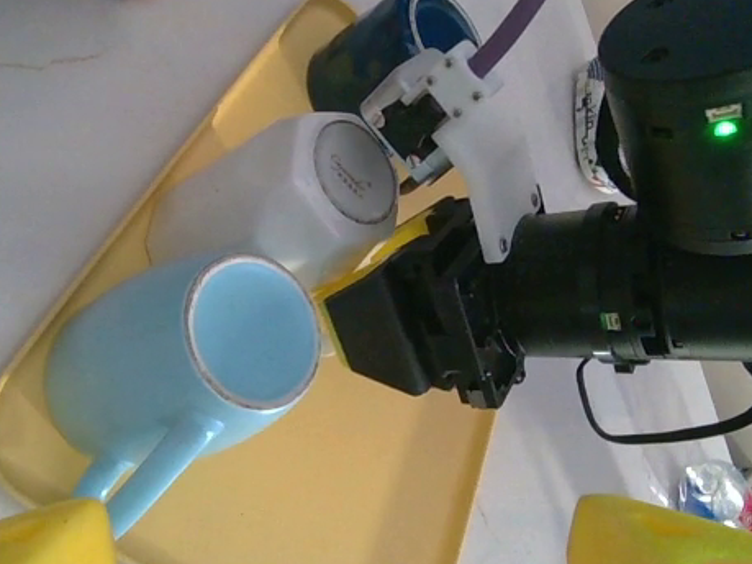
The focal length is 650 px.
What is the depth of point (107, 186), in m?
0.32
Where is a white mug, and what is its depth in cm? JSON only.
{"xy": [289, 199], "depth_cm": 25.5}
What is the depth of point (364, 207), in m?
0.27
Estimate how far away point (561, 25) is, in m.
0.71
